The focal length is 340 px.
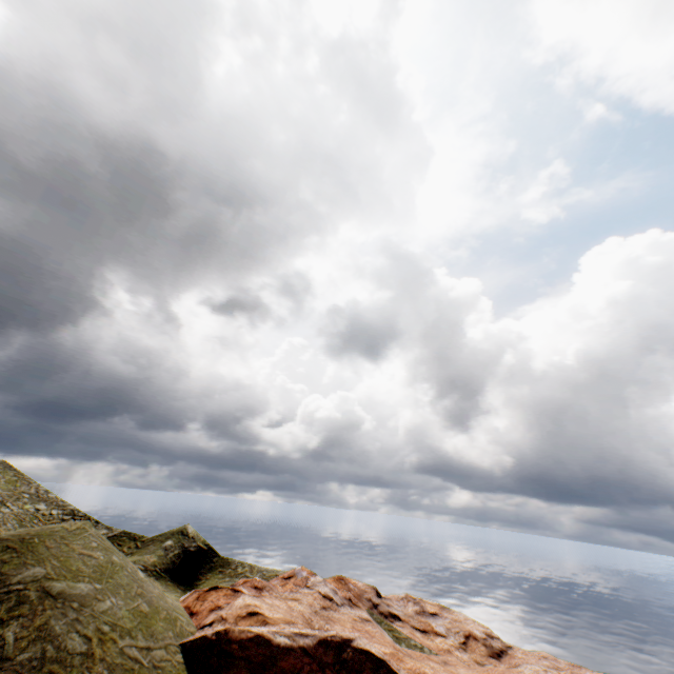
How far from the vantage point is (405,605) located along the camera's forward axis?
124ft

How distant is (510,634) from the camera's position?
7100 centimetres

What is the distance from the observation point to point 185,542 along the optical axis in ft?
122

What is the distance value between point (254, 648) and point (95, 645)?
785cm

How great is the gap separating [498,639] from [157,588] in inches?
1496

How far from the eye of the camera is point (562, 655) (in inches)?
2527

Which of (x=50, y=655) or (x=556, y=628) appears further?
(x=556, y=628)

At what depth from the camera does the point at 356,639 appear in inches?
765

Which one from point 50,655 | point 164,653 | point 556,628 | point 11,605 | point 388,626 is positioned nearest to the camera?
point 50,655

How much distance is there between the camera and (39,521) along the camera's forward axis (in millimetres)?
38250

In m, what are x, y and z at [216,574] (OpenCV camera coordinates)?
(-12.47, 24.55, 34.84)

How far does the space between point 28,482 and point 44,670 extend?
4271 centimetres

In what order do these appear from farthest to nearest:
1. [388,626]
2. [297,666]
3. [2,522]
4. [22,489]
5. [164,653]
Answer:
[22,489] → [2,522] → [388,626] → [297,666] → [164,653]

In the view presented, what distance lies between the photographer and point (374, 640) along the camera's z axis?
2528cm

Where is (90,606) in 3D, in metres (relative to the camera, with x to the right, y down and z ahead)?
(-11.95, 13.02, 16.31)

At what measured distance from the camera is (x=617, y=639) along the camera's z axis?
75.7m

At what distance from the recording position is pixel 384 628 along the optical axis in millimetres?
31719

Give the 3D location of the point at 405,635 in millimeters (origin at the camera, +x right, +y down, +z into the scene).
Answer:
(6531, 28267, 31906)

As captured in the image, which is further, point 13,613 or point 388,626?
point 388,626

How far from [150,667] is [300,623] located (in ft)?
35.1

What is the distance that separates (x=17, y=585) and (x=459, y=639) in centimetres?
3982

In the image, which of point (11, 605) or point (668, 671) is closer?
point (11, 605)

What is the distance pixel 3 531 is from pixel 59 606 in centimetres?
2914
